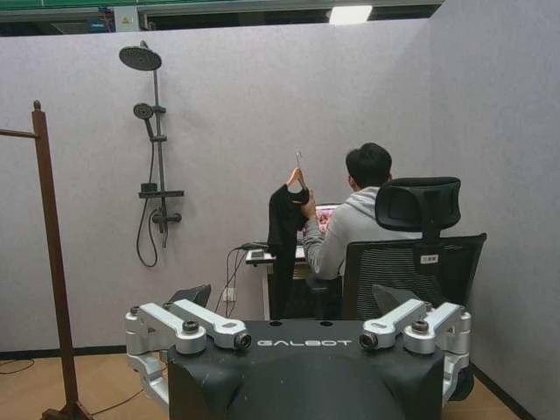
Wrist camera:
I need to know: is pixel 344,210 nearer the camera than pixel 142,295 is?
Yes.
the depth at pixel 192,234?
I'd say 2.24 meters.
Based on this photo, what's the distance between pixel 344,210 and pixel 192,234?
I get 1.26 meters.
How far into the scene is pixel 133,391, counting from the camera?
Pixel 133,391 sits about 1.86 meters away.
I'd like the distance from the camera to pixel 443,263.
Maybe 1.04 meters.
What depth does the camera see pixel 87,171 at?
I'd say 2.19 meters.
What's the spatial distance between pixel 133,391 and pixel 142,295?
That's roughly 0.60 meters.
